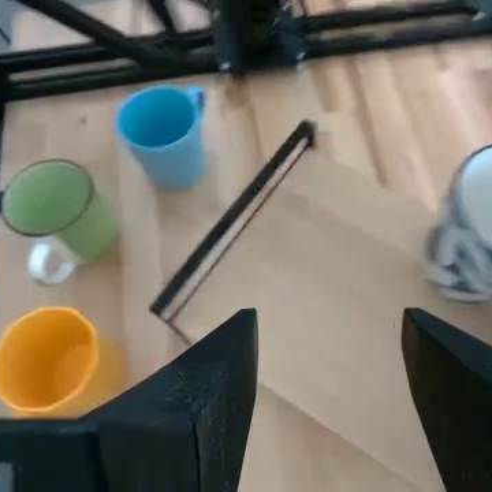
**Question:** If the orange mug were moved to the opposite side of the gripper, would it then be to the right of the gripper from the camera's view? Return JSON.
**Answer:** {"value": "yes"}

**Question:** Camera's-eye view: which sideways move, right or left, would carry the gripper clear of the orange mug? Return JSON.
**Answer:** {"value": "right"}

